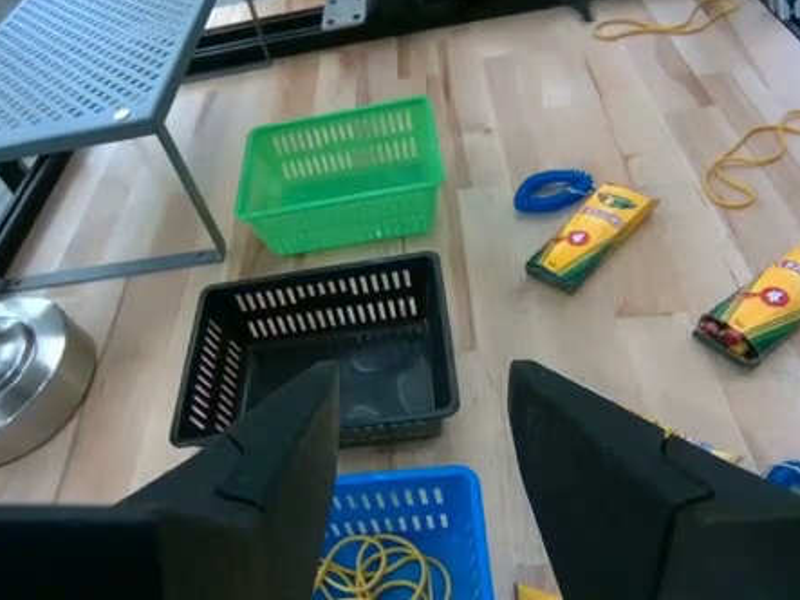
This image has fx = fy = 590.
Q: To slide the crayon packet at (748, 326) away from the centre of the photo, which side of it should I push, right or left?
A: left
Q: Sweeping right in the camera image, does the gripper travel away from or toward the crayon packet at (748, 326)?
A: toward
